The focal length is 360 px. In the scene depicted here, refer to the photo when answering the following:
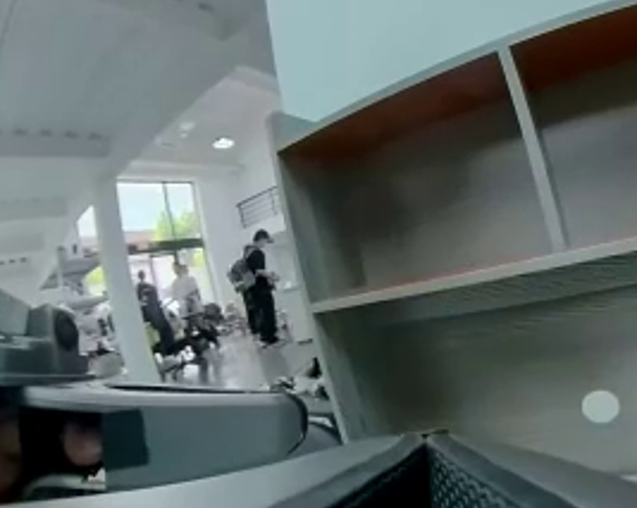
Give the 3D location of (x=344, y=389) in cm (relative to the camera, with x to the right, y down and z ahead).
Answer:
(2.9, 18.0, 46.6)

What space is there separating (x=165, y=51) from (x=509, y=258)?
8.889 ft

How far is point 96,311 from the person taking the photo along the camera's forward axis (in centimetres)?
365.3

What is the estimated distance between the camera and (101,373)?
3.436 meters

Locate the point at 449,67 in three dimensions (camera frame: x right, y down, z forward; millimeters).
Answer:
(122, -189, 318)

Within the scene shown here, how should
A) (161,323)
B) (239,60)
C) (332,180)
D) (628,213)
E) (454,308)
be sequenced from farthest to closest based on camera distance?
(161,323) → (239,60) → (332,180) → (454,308) → (628,213)

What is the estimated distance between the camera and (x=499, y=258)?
0.421m

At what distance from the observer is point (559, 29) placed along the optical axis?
0.802 ft

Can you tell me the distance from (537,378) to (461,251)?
203 millimetres

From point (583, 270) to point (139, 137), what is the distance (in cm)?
345.0

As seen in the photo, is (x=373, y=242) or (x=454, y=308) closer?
(x=454, y=308)

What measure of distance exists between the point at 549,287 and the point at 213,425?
39.6cm

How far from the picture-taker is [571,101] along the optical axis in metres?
0.338

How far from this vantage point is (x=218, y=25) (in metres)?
2.131

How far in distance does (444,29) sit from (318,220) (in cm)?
32.2

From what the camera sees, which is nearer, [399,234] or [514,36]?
[514,36]

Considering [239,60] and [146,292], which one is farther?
[146,292]

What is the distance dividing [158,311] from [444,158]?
428.4cm

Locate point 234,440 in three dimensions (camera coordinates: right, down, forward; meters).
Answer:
(-0.034, 0.069, 0.132)

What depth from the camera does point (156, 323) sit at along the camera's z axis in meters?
4.129

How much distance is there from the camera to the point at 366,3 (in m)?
0.507

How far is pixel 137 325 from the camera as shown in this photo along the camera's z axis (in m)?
3.537

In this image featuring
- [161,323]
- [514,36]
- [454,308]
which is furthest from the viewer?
[161,323]
